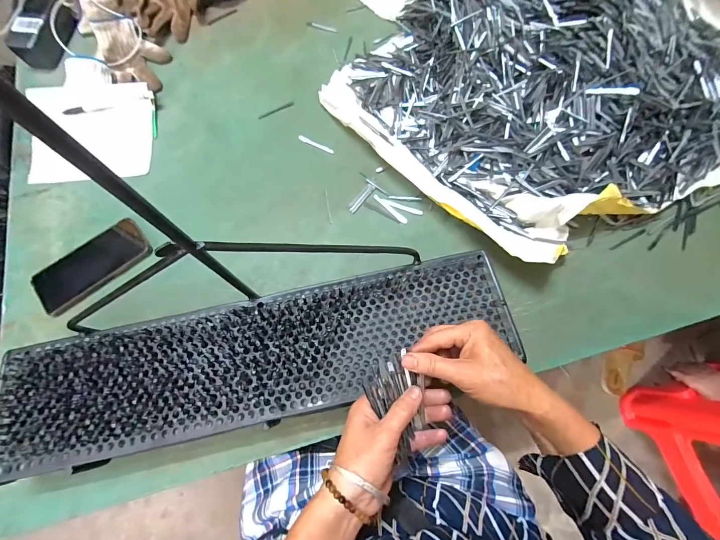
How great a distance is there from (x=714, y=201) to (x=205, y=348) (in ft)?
2.55

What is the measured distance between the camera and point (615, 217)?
19.54 inches

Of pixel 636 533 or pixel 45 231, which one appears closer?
pixel 636 533

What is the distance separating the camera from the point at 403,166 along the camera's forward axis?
509 millimetres

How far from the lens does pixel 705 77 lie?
51.5 cm

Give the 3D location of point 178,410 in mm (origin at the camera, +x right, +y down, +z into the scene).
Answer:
(-203, 158, 364)

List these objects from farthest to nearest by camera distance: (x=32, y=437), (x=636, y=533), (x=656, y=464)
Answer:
1. (x=656, y=464)
2. (x=32, y=437)
3. (x=636, y=533)

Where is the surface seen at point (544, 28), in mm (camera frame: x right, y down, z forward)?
(313, -409, 551)

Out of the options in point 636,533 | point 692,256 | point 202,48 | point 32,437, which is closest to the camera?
point 636,533

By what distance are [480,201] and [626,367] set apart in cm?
90.8

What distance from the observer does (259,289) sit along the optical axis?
47.8 centimetres

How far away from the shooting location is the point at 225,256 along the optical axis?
0.47 meters

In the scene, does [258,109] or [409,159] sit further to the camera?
[258,109]

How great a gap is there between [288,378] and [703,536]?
1.259 ft

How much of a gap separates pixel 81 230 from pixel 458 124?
634mm

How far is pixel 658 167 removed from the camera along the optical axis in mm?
493

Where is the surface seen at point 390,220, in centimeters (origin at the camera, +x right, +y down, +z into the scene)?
(4.8, -7.8, 50.8)

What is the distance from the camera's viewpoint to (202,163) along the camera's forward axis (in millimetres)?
548

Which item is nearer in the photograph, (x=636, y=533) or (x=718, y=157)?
(x=636, y=533)

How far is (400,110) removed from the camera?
1.846ft

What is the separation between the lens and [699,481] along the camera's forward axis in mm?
803

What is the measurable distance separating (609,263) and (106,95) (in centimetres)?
88.5

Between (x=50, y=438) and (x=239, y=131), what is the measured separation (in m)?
0.50
